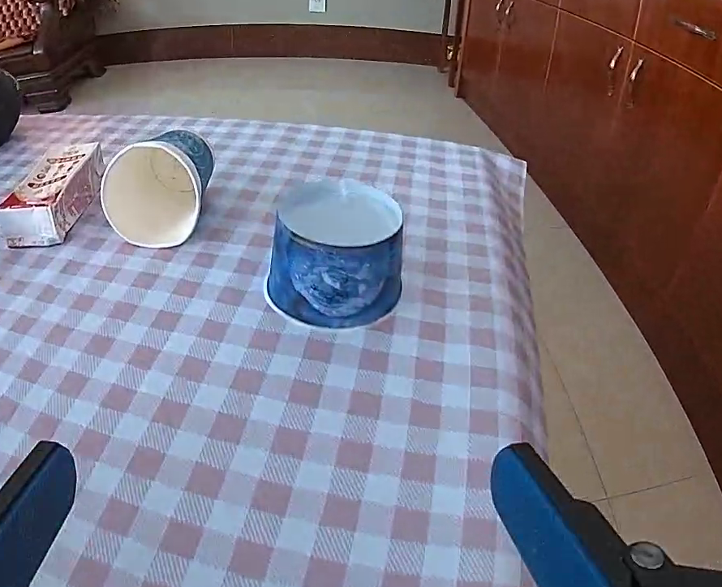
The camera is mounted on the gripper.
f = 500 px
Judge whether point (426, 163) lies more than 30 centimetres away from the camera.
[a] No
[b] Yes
[b]
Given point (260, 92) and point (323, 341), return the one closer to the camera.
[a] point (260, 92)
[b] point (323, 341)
[b]
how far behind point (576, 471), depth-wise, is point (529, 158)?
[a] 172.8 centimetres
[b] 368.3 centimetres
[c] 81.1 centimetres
[c]
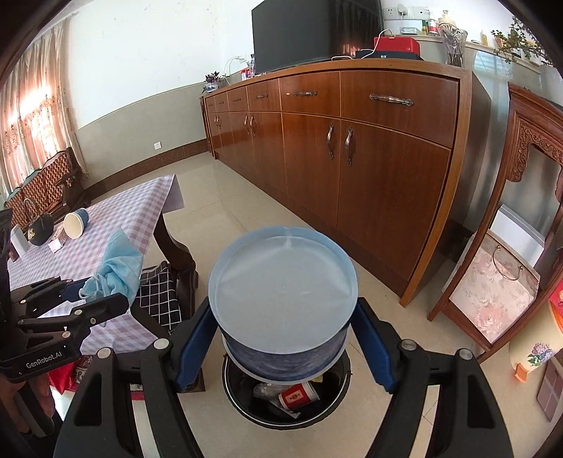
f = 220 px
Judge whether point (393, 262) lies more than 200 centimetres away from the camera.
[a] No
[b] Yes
[a]
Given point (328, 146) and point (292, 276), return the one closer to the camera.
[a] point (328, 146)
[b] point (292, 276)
[b]
